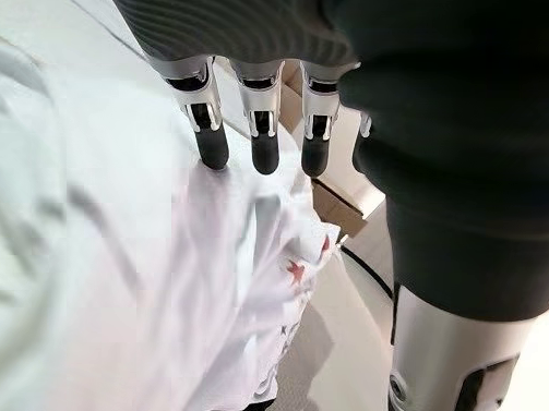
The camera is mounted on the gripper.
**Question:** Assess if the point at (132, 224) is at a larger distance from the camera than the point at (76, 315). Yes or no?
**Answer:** yes

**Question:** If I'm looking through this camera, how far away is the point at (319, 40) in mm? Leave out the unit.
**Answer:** 76

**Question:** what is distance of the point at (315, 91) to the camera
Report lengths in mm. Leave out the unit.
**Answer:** 136

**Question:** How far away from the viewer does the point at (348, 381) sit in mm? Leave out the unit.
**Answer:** 261

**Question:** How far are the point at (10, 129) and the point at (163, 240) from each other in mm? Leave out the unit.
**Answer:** 76

